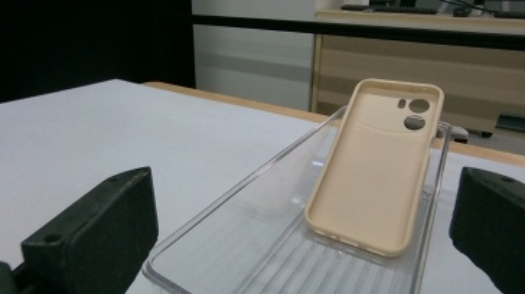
Q1. Give me the depth of the beige case. Use meters. Number only.
A1. 0.243

Q2. Teleop here, how wide is the beige case so I can set the jaws? Use meters. Number only.
A2. 0.077

